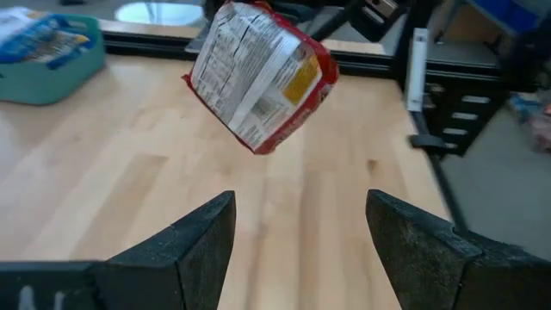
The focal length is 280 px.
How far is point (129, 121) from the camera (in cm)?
44.0
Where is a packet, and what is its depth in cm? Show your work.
Position in the image: (261, 78)
Opposite edges: (221, 121), (292, 26)
Apparent size = √((292 - 221)² + (121 - 26)²) = 119 px
Real size ≈ 9.3 cm
Depth = focal length × real size / apparent size = 280 × 9.3 / 119 = 21.9 cm
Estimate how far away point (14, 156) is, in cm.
37.5
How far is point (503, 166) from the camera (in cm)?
160.4
